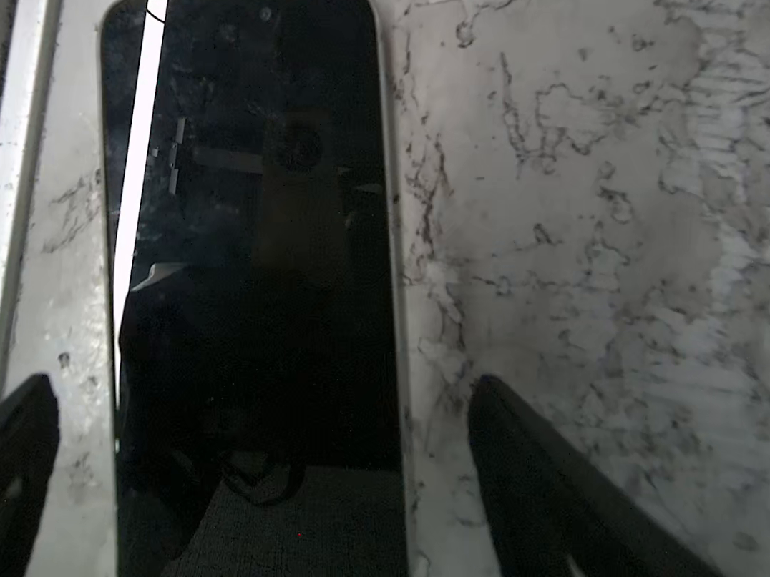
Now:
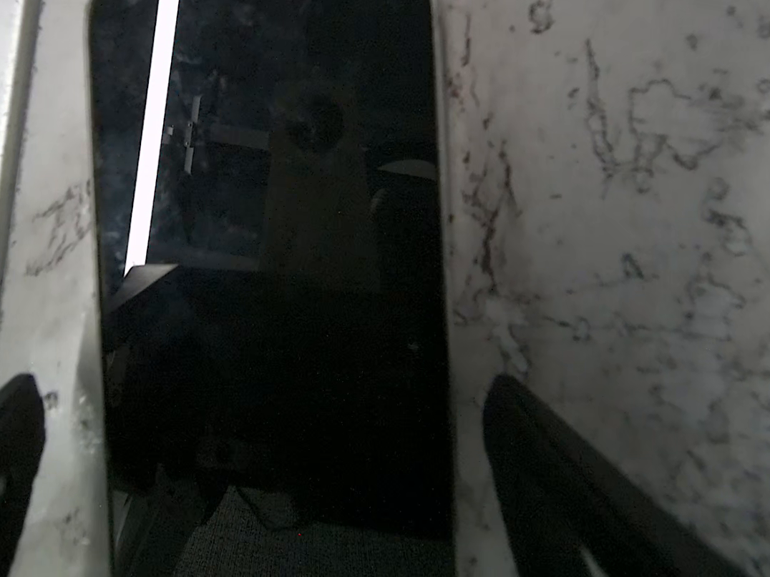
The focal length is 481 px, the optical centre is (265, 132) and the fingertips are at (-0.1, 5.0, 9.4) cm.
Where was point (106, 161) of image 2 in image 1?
[114, 152]
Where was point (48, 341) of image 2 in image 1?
[61, 309]
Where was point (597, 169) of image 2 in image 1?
[512, 156]
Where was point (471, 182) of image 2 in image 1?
[413, 168]
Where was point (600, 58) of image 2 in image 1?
[512, 68]
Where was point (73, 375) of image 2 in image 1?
[83, 338]
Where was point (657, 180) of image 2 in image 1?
[559, 164]
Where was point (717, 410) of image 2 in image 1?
[612, 349]
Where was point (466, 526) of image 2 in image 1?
[414, 455]
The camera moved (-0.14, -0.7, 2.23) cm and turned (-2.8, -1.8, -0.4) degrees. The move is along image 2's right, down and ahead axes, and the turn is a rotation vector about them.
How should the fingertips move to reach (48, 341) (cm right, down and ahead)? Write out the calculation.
In image 1: (61, 309)
Lens distortion: small
With the camera's turn undone = (61, 309) rotated by (2.8, 1.8, 0.4) degrees = (81, 279)
Disparity in y = 279 - 341 = -62 px
Pixels from centre = 279 - 132 = 147 px
Depth = (focal length * move down - pixels from centre * move ahead) / disparity = (481 * (-0.7) - 147 * 2.23) / (-62) = (-336.7 - 327.81) / (-62) = -664.51 / (-62) = 10.7 cm
Right of the camera ≈ -4.8 cm
Down from the camera ≈ 4.4 cm
From the fingertips = (right, down, depth) - fingertips = (-4.8, 4.4, 10.7) - (-0.1, 5.0, 9.4) = (-4.7, -0.6, 1.3) cm
Between the fingers? maybe
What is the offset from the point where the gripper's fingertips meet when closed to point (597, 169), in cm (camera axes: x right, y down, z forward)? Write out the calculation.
In image 1: (512, 156)
Lens distortion: small
With the camera's turn undone = (512, 156) rotated by (2.8, 1.8, 0.4) degrees = (531, 134)
Disparity in x = 531 - 597 = -66 px
Pixels from centre = 531 - 265 = 266 px
Depth = (focal length * move right - pixels from centre * move ahead) / disparity = (481 * (-0.14) - 266 * 2.23) / (-66) = (-67.34 - 593.18) / (-66) = -660.52 / (-66) = 10.0 cm
Right of the camera = (x - centre x) * depth / focal length = (597 - 265) * 10.0 / 481 = 6.9 cm
Down from the camera = (y - centre y) * depth / focal length = (169 - 132) * 10.0 / 481 = 0.8 cm
From the fingertips = (right, down, depth) - fingertips = (6.9, 0.8, 10.0) - (-0.1, 5.0, 9.4) = (7.0, -4.2, 0.6) cm
Between the fingers? no
